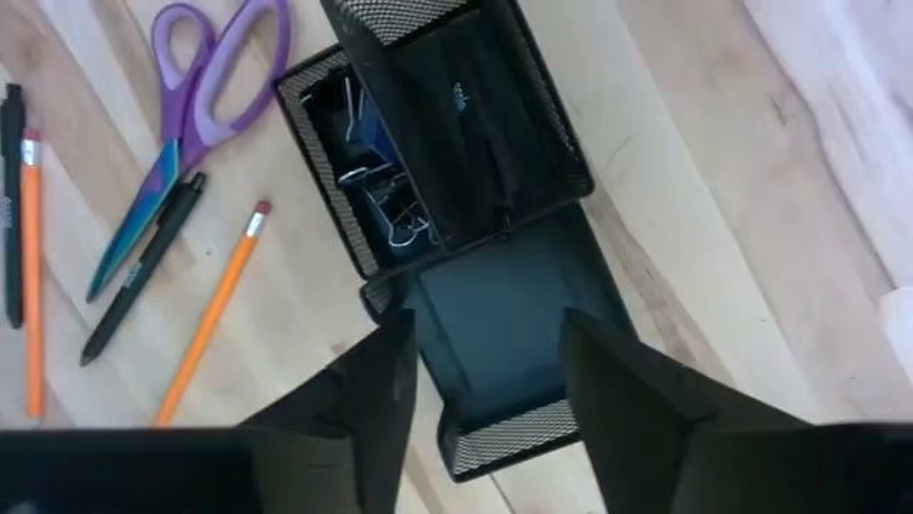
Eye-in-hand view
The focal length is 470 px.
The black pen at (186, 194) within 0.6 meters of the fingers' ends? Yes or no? Yes
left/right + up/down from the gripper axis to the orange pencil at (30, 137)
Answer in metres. Left 0.255 meters, up 0.027 meters
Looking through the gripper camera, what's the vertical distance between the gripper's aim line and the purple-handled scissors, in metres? Up 0.031 meters
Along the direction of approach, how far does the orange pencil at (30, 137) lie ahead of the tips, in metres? 0.176 meters
